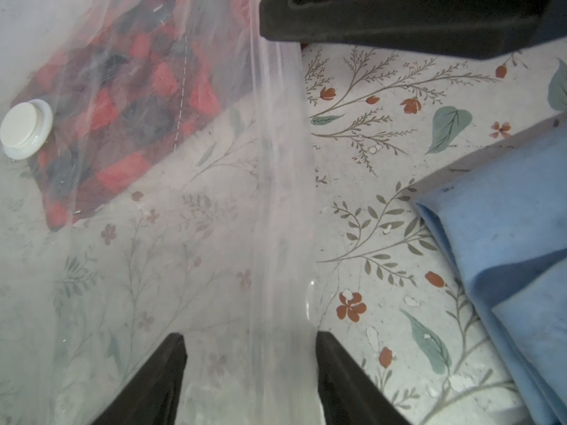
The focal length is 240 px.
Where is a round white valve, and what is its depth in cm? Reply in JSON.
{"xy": [26, 128], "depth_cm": 22.7}
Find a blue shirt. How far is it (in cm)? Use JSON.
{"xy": [528, 234], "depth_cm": 12.1}
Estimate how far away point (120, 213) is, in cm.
20.6
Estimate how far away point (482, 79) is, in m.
0.146
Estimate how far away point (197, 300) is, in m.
0.168
